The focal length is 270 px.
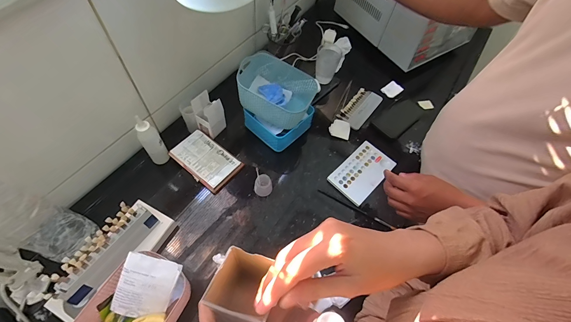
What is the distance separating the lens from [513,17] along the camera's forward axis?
21.49 inches

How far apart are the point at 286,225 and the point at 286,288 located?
362 millimetres

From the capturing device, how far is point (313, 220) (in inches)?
23.00

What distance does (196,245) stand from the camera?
553mm

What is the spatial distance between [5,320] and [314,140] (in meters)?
0.722

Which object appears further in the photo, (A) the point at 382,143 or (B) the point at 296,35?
(B) the point at 296,35

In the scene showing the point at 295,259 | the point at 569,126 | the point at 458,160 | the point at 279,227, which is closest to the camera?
the point at 295,259

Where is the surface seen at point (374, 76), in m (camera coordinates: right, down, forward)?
(0.333, -0.313, 1.021)

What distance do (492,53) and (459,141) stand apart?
0.316 meters

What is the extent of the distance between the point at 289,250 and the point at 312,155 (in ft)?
1.492

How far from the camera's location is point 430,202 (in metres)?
0.473

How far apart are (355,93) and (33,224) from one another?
75.9 centimetres

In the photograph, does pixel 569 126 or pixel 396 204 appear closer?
pixel 569 126

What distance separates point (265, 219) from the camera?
22.99 inches

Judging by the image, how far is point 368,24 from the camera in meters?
0.971

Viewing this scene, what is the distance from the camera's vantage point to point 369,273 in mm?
237

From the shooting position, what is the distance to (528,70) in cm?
39.0

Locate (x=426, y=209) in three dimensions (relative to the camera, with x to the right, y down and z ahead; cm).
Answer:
(24.7, 8.4, 48.0)

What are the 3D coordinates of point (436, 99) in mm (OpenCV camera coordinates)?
(635, -257, 1148)

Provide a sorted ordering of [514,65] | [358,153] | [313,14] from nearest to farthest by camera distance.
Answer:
1. [514,65]
2. [358,153]
3. [313,14]

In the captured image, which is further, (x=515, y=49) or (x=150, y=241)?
(x=150, y=241)

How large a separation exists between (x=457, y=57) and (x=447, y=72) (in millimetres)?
72

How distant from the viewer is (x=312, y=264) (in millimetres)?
221
